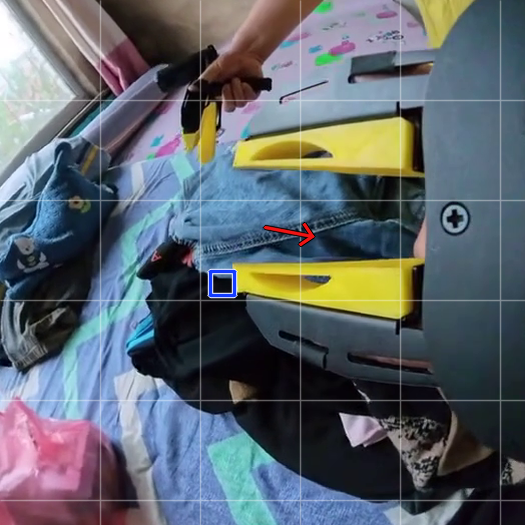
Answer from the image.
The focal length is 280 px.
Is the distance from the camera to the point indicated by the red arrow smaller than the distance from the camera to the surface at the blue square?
yes

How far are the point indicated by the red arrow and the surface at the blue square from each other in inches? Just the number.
4.8

